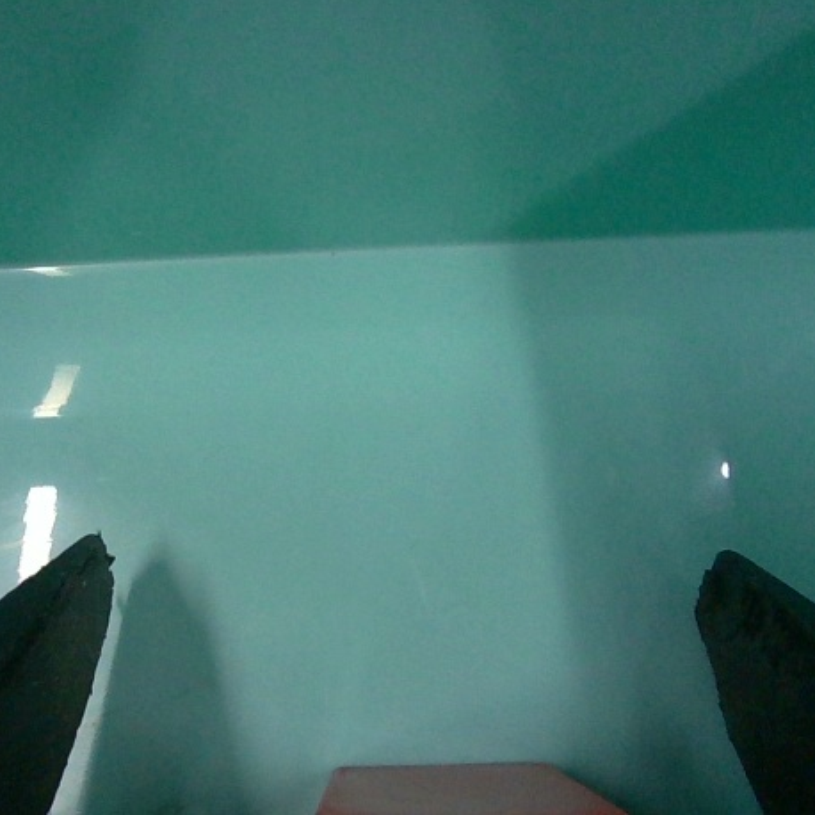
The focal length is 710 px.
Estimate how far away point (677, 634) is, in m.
0.101
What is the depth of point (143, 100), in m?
0.093
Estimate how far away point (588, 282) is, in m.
0.121
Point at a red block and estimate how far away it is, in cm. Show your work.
Location: (454, 787)
Endpoints: (326, 788), (588, 788)
Size in the image = 588 - 326 = 262 px
True size ≈ 3.4 cm
Depth = focal length · true size / size in the image = 710 · 3.4 / 262 = 9.2 cm
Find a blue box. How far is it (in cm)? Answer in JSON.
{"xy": [330, 121], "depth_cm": 9.8}
